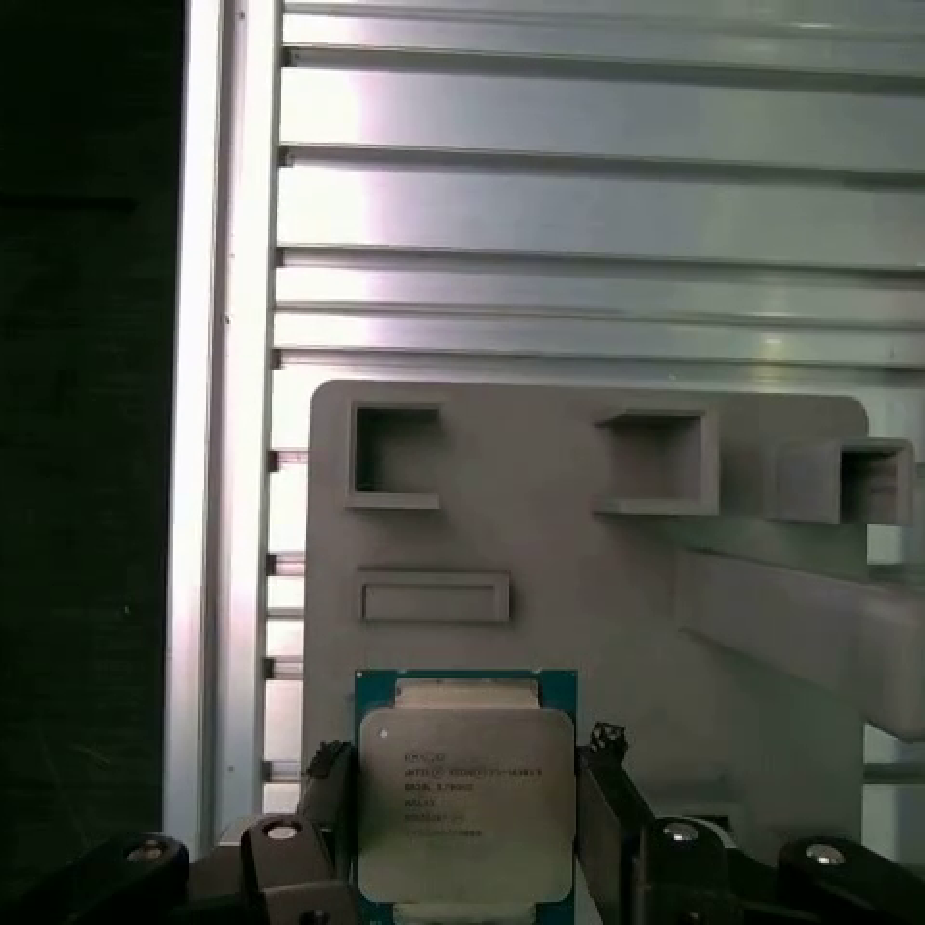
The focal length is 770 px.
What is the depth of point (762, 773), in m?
0.294
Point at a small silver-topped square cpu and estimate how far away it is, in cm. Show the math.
Pixel: (465, 775)
Endpoints: (361, 794), (575, 794)
Apparent span = 575 - 361 = 214 px
True span: about 4.2 cm
Depth = focal length * true span / apparent span = 770 * 4.2 / 214 = 15.1 cm
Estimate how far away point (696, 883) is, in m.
0.099
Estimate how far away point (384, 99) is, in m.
0.300
